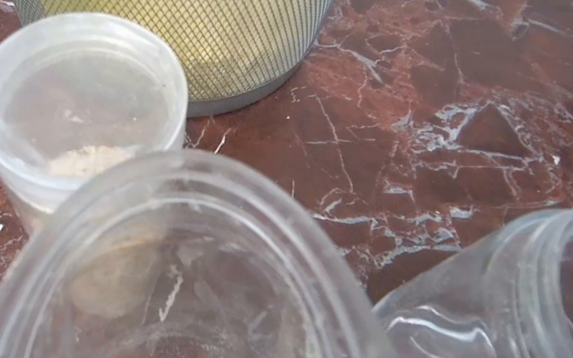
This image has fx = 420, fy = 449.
> what depth is the surface at column 479, row 143 at
I need it in millimeters. Reply in plain English.
Approximately 304 millimeters.
> distance camera the surface at column 242, row 129
I need it in millimeters. Reply in plain English.
It's 255 millimeters away.
> How far is the surface at column 7, row 42 from me, looking through this camera (millimeters)? Reply in plain English.
That's 97 millimeters.
> For this image, determine the depth of the surface at column 366, row 77. I need it in millimeters. Reply in plain English.
It's roughly 305 millimeters from the lens.
> Please tell me the depth of the surface at column 428, row 340 as seen from the camera. I need it in millimeters. Reply in plain English.
161 millimeters, roughly.
> What distance is there between the surface at column 481, row 91 and the surface at column 366, row 77 (millimeters)? Reply in plain English.
About 79 millimeters apart.
> Depth of the surface at column 17, row 130 from the viewer (millimeters)? Reply in plain English.
89 millimeters.
